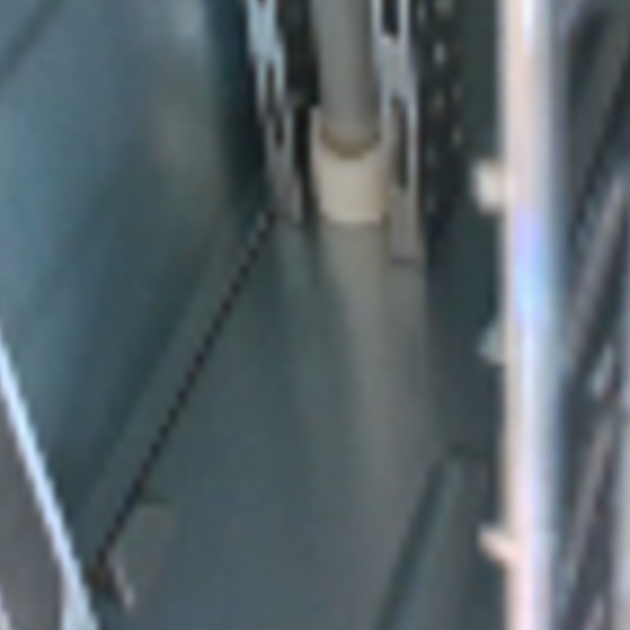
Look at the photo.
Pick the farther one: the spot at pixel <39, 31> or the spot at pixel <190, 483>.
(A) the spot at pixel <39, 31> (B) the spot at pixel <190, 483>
B
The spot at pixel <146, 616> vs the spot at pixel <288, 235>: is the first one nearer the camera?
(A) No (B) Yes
B
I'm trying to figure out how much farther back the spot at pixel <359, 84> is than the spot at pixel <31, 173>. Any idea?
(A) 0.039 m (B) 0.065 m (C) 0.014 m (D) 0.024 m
A
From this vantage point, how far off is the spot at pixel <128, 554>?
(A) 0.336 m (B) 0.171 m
B
